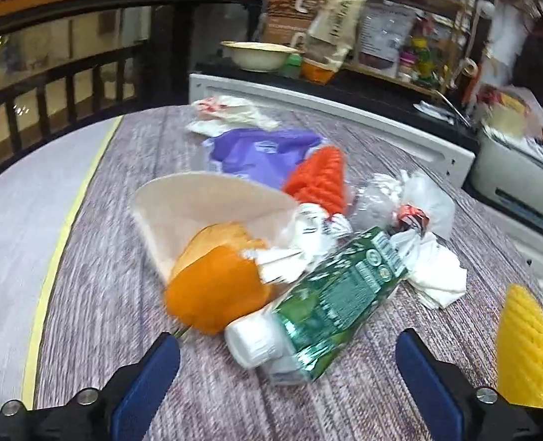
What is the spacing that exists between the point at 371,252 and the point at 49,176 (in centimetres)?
41.0

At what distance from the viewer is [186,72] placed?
126.5cm

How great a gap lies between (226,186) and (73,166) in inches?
11.86

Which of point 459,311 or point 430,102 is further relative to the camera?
point 430,102

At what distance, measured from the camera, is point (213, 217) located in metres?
0.216

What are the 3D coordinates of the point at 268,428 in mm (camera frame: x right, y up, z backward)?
(-3, -121, -150)

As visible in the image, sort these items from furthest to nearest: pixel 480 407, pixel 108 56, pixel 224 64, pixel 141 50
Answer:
1. pixel 141 50
2. pixel 108 56
3. pixel 224 64
4. pixel 480 407

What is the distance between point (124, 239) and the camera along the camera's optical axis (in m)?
0.262

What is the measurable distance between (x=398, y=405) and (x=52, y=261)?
1.011ft

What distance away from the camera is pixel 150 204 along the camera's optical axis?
199mm

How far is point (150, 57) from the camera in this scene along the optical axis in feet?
4.031

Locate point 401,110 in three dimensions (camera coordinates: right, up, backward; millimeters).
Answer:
(293, 262, -632)

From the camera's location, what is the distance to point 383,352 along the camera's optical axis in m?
0.198

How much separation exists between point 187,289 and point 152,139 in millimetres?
347

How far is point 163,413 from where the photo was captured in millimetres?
149

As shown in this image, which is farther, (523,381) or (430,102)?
(430,102)

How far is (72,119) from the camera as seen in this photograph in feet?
3.500

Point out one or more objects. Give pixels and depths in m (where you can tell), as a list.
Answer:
- purple wrapper [262, 150]: 0.355 m
- orange-red foam net [322, 175]
- orange peel [212, 285]: 0.154 m
- cream paper bowl [207, 210]: 0.212 m
- green carton [332, 300]: 0.166 m
- white cabinet [337, 106]: 0.682 m
